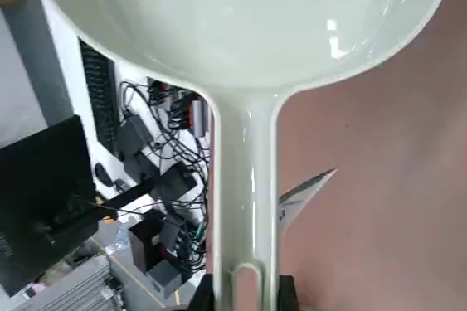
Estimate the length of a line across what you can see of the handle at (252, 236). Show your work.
Actual size ≈ 2.8 cm
Endpoints: (213, 236), (276, 236)
Size in the image = 276 − 213 = 63 px
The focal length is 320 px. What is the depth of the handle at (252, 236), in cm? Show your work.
Distance from the camera = focal length × actual size ÷ size in the image = 320 × 2.8 ÷ 63 = 14.2 cm
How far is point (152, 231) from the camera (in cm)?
108.4
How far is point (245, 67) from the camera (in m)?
0.19
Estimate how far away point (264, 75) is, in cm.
19.1
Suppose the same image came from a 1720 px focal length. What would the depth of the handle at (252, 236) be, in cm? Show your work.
Distance from the camera = focal length × actual size ÷ size in the image = 1720 × 2.8 ÷ 63 = 76.4 cm
